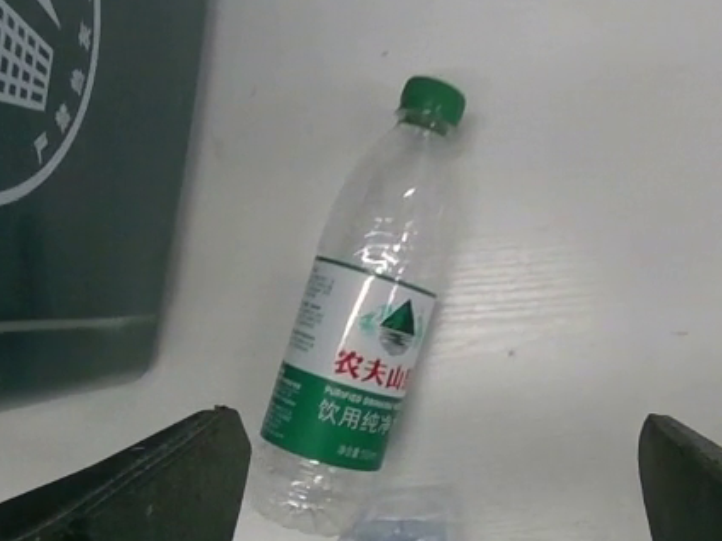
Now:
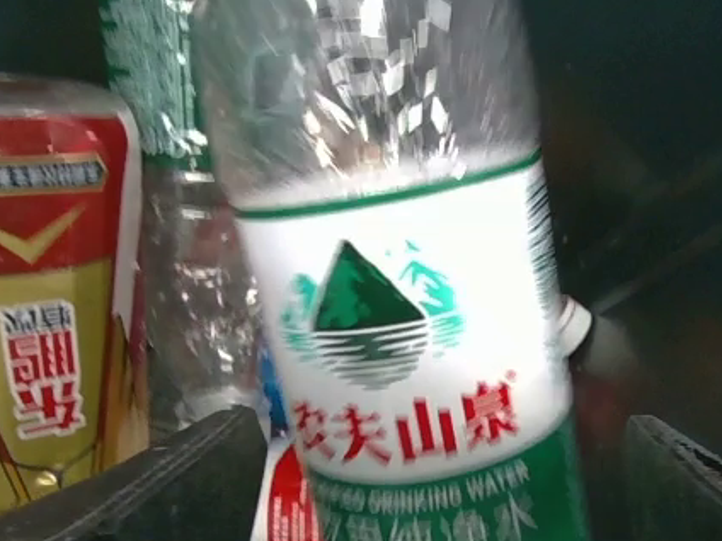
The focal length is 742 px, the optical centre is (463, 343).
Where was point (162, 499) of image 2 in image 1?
on the gripper
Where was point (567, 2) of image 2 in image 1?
out of view
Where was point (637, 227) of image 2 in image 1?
out of view
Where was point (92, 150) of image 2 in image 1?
out of view
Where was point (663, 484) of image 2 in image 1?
on the gripper
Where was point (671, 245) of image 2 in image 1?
out of view
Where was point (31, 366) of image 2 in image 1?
out of view
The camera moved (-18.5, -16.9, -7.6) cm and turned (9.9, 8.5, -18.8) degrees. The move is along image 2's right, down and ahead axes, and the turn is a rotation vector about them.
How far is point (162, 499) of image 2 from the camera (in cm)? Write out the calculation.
Match in image 1: it moves with the camera, so can't triangulate
Estimated depth ≈ 10.1 cm
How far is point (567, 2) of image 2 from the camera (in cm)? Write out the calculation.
Match in image 1: out of view, so can't triangulate
Estimated depth ≈ 26.7 cm
